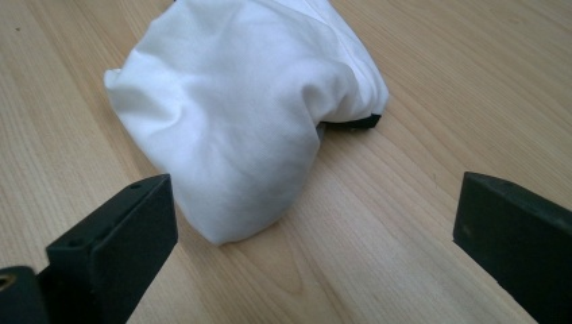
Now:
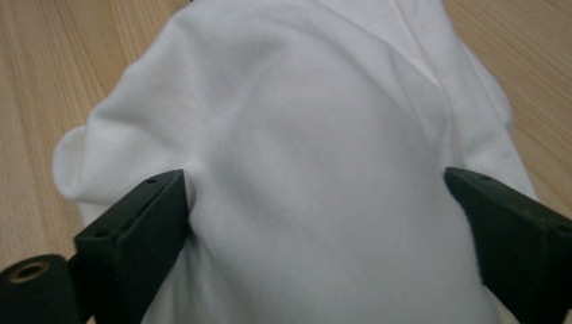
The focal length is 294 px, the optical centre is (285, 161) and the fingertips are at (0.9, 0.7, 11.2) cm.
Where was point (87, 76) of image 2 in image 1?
[110, 48]
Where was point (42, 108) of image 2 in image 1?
[83, 67]
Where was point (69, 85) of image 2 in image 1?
[99, 53]
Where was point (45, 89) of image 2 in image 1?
[82, 56]
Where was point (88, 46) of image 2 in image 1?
[107, 31]
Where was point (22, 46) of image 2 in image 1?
[59, 31]
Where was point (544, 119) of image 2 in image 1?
[395, 66]
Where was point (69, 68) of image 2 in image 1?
[96, 43]
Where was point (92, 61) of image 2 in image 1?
[112, 39]
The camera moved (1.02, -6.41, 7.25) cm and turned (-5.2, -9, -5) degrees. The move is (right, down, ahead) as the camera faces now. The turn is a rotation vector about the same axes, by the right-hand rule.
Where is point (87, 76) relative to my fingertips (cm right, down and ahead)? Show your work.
In image 1: (110, 48)
Lens distortion: small
With the camera's turn undone = (110, 48) rotated by (5.2, 9, 5) degrees = (173, 13)
Disparity in x = 173 − 87 = 86 px
Pixels from centre = 173 − 285 = -112 px
Depth = (focal length × move right − pixels from centre × move ahead) ÷ disparity = (294 × 1.02 − (-112) × 7.25) ÷ 86 = (299.88 − (-812)) ÷ 86 = 1111.88 ÷ 86 = 12.9 cm
Right of the camera = (x − centre x) × depth ÷ focal length = (87 − 285) × 12.9 ÷ 294 = -8.7 cm
Down from the camera = (y − centre y) × depth ÷ focal length = (76 − 161) × 12.9 ÷ 294 = -3.7 cm
Offset = (right, down, depth) − fingertips = (-8.7, -3.7, 12.9) − (0.9, 0.7, 11.2) = (-9.6, -4.4, 1.7) cm
Is that point where the fingertips would close? no
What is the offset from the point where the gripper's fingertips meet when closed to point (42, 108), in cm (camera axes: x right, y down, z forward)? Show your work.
In image 1: (83, 67)
Lens distortion: small
With the camera's turn undone = (83, 67) rotated by (5.2, 9, 5) degrees = (149, 32)
Disparity in x = 149 − 42 = 107 px
Pixels from centre = 149 − 285 = -136 px
Depth = (focal length × move right − pixels from centre × move ahead) ÷ disparity = (294 × 1.02 − (-136) × 7.25) ÷ 107 = (299.88 − (-986)) ÷ 107 = 1285.88 ÷ 107 = 12.0 cm
Right of the camera = (x − centre x) × depth ÷ focal length = (42 − 285) × 12.0 ÷ 294 = -9.9 cm
Down from the camera = (y − centre y) × depth ÷ focal length = (108 − 161) × 12.0 ÷ 294 = -2.2 cm
Offset = (right, down, depth) − fingertips = (-9.9, -2.2, 12.0) − (0.9, 0.7, 11.2) = (-10.8, -2.9, 0.8) cm
Is that point where the fingertips would close? no
